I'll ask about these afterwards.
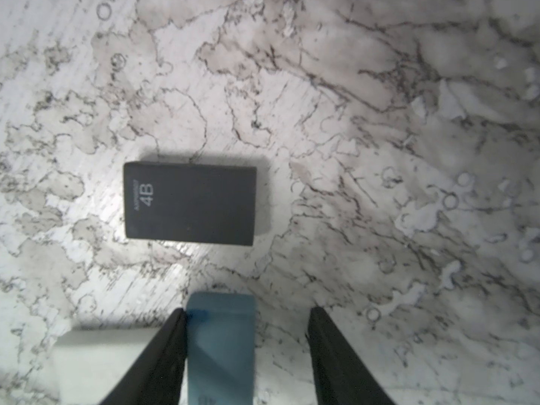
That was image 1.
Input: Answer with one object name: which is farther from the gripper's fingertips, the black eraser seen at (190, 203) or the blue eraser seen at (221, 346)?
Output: black eraser
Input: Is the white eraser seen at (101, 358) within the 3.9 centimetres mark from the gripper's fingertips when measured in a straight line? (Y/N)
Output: N
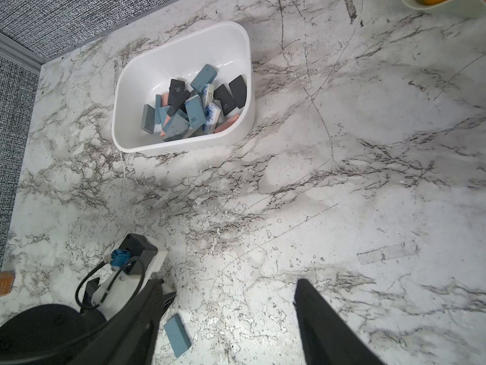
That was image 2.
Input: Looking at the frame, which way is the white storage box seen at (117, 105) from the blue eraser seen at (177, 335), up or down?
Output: up
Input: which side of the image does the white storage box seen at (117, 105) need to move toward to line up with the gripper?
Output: right
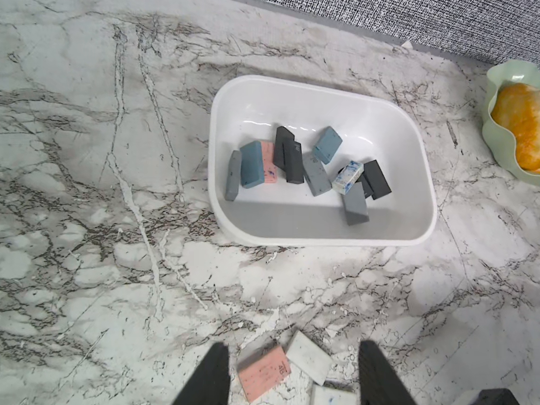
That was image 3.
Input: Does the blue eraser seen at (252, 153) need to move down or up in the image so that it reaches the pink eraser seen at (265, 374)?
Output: down
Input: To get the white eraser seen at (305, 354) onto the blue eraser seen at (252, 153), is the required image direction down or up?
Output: up
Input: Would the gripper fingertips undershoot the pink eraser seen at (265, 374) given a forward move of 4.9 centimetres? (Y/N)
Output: Y
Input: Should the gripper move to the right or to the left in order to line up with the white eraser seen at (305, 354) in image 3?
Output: right
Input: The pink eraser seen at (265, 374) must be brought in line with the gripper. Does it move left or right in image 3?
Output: right
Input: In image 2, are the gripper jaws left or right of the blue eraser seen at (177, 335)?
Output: right
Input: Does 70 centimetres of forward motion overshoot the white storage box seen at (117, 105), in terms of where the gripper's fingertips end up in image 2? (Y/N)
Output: Y
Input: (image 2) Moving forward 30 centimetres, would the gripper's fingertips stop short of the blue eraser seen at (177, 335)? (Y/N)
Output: N
